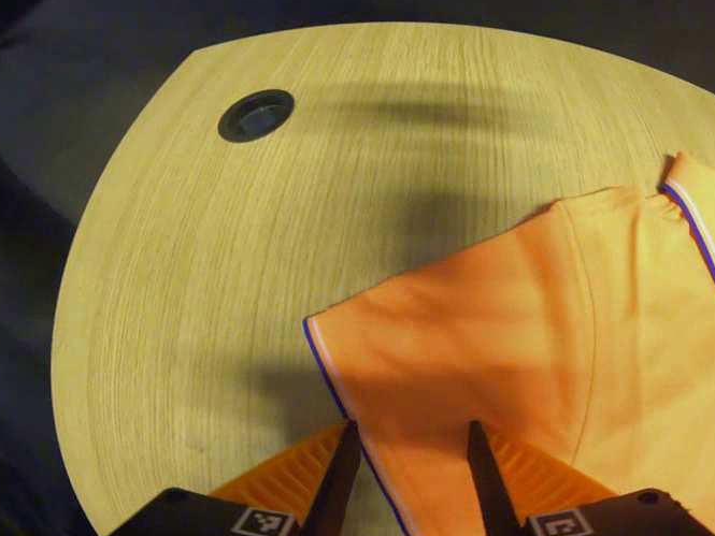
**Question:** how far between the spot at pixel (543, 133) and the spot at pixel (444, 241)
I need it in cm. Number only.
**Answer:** 10.6

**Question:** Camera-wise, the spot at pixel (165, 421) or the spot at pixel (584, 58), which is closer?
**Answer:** spot at pixel (165, 421)

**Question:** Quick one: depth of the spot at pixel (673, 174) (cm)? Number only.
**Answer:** 14.1

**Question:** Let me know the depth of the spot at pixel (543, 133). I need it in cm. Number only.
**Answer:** 17.5

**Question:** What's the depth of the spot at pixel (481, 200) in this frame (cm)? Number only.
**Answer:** 16.9

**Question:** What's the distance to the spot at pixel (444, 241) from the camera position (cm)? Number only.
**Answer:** 16.6

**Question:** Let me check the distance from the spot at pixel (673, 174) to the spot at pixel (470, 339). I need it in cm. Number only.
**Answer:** 18.2

